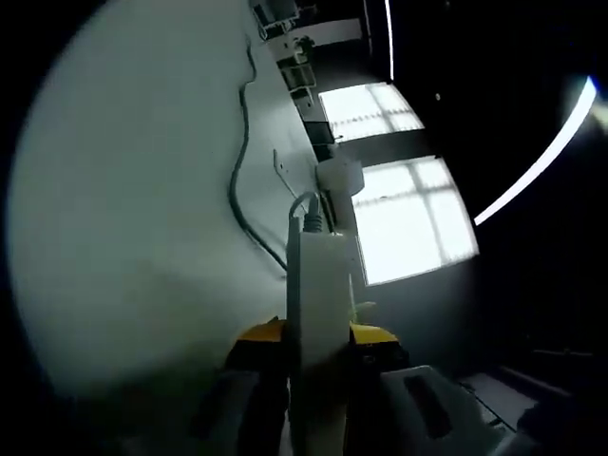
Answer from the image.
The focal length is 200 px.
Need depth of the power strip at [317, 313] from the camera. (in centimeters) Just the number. 8.8
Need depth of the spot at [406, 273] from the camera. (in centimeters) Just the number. 244.2
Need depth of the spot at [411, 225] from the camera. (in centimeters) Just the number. 258.1
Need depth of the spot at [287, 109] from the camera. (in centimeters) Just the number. 59.3
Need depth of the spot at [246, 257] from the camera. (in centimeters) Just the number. 20.7
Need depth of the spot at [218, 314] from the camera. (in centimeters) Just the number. 13.9
